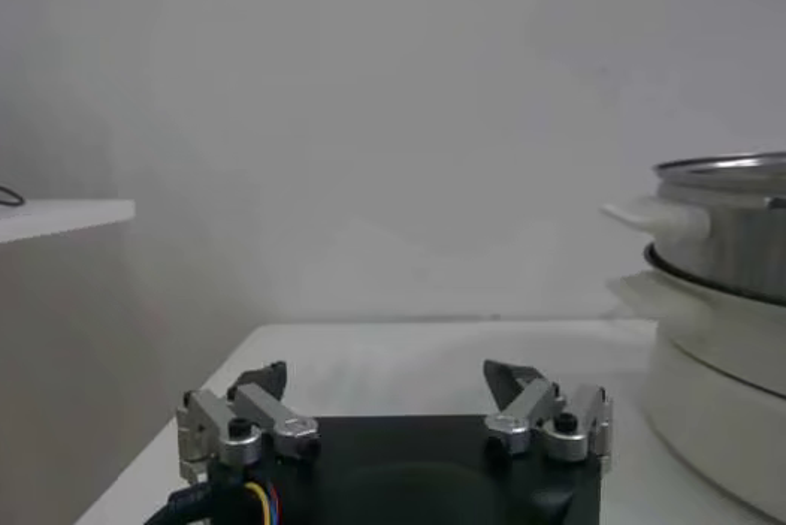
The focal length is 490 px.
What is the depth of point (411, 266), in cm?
69.9
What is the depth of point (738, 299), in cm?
29.2
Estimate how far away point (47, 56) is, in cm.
70.0
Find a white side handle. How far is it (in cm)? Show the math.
Location: (671, 220)
Endpoints: (603, 205), (708, 229)
Apparent span = sqrt((708 - 603)**2 + (229 - 205)**2) = 108 px
Real span ~ 7.3 cm
Depth = focal length * real span / apparent span = 490 * 7.3 / 108 = 33.1 cm
